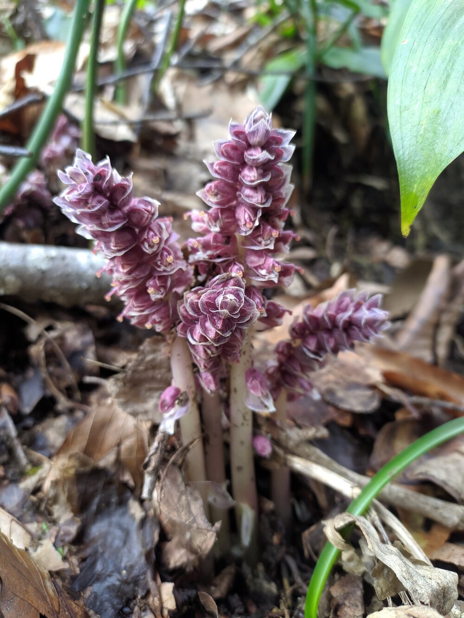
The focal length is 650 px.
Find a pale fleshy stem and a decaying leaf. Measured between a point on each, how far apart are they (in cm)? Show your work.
Pale fleshy stem: pixel (242, 447), depth ≈ 23.6 cm
Decaying leaf: pixel (183, 521), depth ≈ 22.3 cm
Gap across the image ≈ 3.1 cm
Depth gap = 23.6 - 22.3 = 1.3 cm
Straight-line distance = √(gap across the image² + depth gap²) = √(3.1² + 1.3²) = 3.4 cm
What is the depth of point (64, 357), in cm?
29.8
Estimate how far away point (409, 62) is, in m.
0.19
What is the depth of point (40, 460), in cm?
25.9
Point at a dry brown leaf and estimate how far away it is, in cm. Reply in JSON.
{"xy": [427, 313], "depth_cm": 35.4}
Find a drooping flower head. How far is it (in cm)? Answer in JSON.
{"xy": [325, 338], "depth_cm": 22.4}
